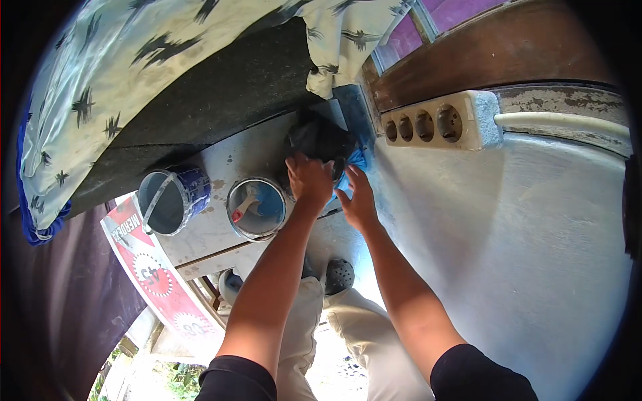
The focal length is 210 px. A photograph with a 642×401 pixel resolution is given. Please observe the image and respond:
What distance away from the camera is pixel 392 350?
1.101 feet

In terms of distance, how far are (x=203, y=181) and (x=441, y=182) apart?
63.2 cm

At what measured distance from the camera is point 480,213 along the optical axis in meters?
0.201

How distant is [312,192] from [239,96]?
0.227 meters

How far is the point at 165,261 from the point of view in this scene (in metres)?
0.653

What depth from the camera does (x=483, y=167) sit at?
0.174 metres

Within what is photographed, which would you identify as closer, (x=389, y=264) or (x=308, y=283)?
(x=389, y=264)

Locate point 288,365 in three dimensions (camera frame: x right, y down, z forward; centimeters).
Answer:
(-7.4, 31.9, 31.9)

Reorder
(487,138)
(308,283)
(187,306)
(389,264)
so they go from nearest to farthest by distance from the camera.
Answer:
1. (487,138)
2. (389,264)
3. (308,283)
4. (187,306)

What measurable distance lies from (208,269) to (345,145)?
0.688m

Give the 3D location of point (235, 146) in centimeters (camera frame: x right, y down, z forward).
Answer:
(-28.7, -19.3, 59.2)

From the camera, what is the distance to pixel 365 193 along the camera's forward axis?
0.452 metres

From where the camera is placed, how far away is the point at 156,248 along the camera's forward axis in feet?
2.069

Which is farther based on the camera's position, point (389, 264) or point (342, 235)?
point (342, 235)

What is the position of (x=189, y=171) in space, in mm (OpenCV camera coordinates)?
(-402, -104, 508)

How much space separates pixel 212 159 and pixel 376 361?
731mm

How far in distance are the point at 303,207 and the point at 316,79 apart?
0.757 ft

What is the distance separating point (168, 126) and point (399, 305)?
1.621ft

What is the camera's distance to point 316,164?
43.2cm

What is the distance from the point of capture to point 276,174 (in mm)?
646

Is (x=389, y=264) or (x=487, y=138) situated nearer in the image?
(x=487, y=138)

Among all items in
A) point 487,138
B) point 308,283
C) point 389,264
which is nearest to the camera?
point 487,138

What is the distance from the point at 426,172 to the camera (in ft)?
0.996
